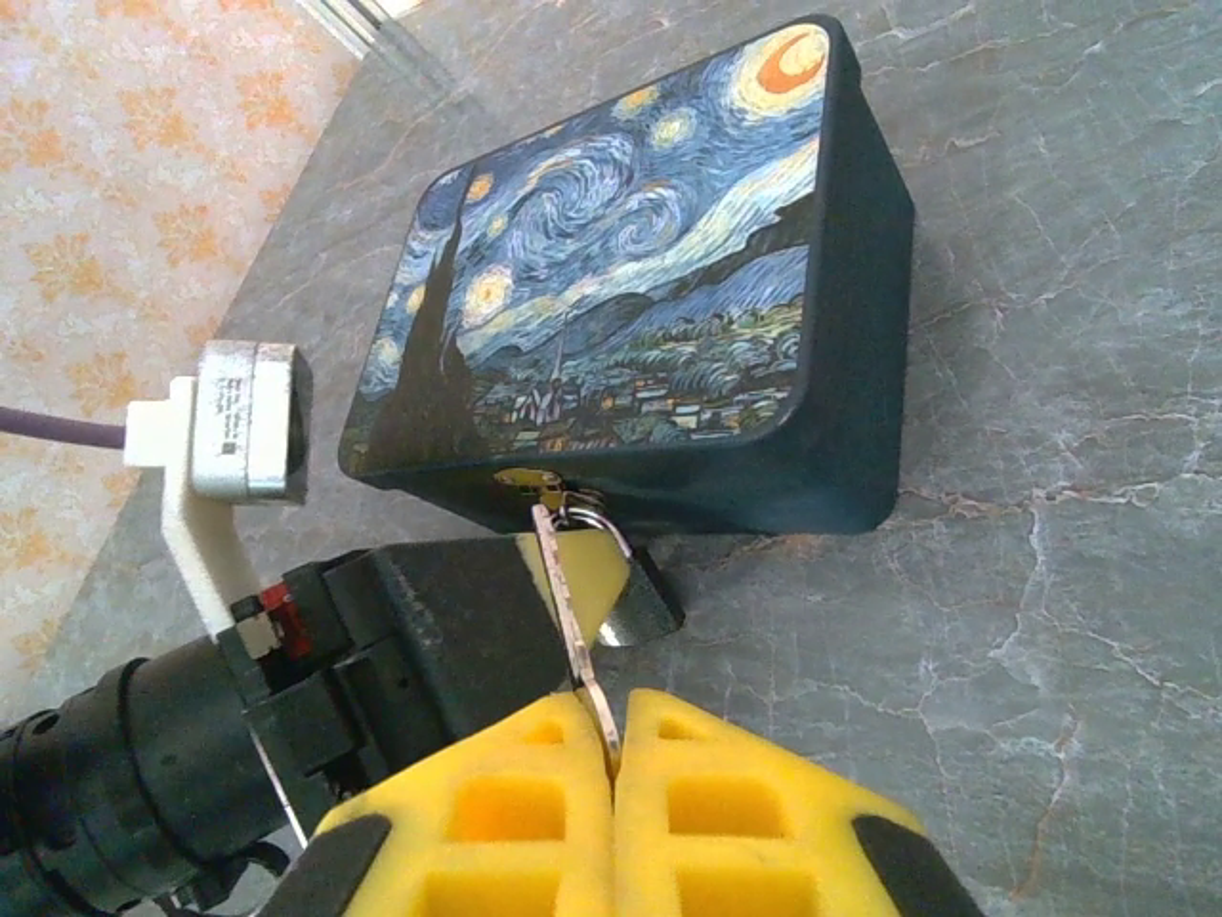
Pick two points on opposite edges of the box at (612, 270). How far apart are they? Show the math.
Real size: about 18.2 cm
Opposite edges: (398, 265), (910, 278)
Apparent size = sqrt((910 - 398)^2 + (278 - 265)^2) = 512 px
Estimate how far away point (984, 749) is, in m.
0.177
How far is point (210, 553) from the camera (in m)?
0.184
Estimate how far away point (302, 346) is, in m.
0.486
